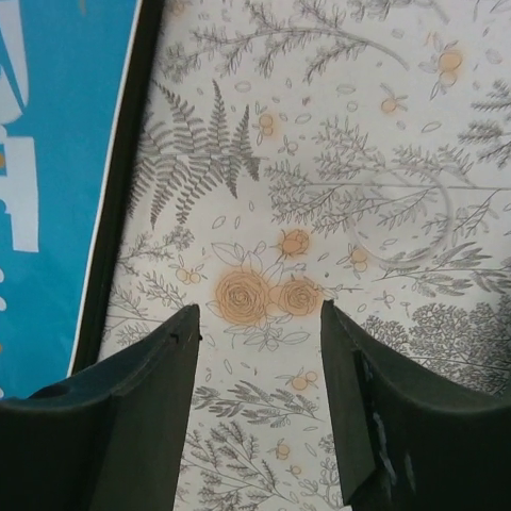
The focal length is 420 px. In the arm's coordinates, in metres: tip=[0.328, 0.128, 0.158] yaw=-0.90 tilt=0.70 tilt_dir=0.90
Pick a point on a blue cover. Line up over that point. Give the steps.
Blue cover: at (22, 77)
Spot straight below the gripper: (303, 247)
Gap right in the image ≈ -0.191 m
Gap up in the image ≈ 0.116 m
Image right, in the arm's axes = (cos(yaw), sin(yaw)) = (cos(-0.90), sin(-0.90)) = (0.622, -0.783)
Image up, in the arm's axes = (-sin(yaw), cos(yaw)) = (0.783, 0.622)
Move = gap right × image right + gap up × image up = -0.191 × (0.622, -0.783) + 0.116 × (0.783, 0.622) = (-0.028, 0.222) m
Goal = tip + move = (0.328, 0.128) + (-0.028, 0.222) = (0.300, 0.350) m
Distance to move = √((-0.028)² + 0.222²) = 0.224 m
Already lined up (within 0.02 m)? 0.224 ≥ 0.02, so no
